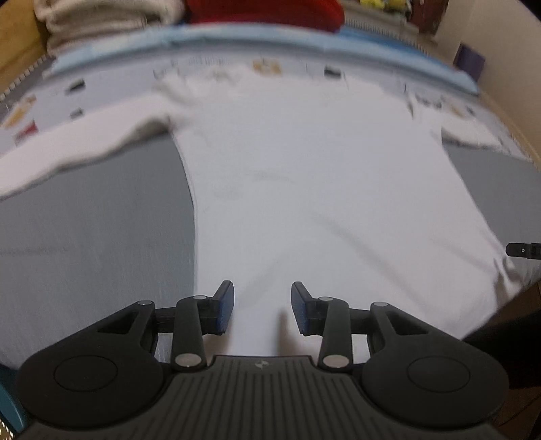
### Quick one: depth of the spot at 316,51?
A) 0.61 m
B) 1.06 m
A

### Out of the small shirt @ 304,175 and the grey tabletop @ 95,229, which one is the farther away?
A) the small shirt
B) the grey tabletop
A

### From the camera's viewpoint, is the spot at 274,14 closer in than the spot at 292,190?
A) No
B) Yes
A

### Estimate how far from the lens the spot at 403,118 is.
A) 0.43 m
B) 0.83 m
A

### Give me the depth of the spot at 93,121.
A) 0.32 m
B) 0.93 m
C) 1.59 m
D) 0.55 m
A

